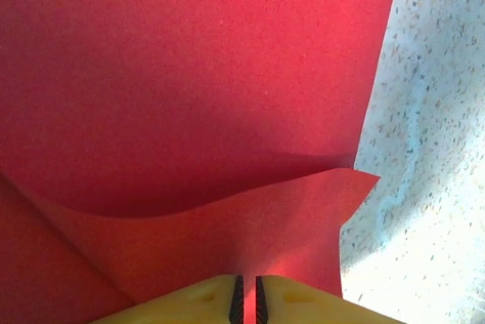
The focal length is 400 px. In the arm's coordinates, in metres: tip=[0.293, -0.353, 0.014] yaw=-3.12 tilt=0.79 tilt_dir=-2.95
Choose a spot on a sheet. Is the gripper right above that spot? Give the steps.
Sheet: at (173, 55)
Where the gripper would land: (244, 290)
Gap right in the picture ≈ -0.016 m
Gap up in the picture ≈ 0.056 m
Picture right, in the arm's axes = (cos(yaw), sin(yaw)) = (cos(-3.12), sin(-3.12)) = (-1.000, -0.022)
Picture up, in the arm's axes = (-sin(yaw), cos(yaw)) = (0.022, -1.000)
Move = gap right × picture right + gap up × picture up = -0.016 × (-1.000, -0.022) + 0.056 × (0.022, -1.000) = (0.017, -0.056) m
Target = tip + move = (0.293, -0.353) + (0.017, -0.056) = (0.310, -0.409) m
Distance to move = √(0.017² + (-0.056)²) = 0.059 m
Lined up (within 0.02 m)? 0.059 ≥ 0.02, so no
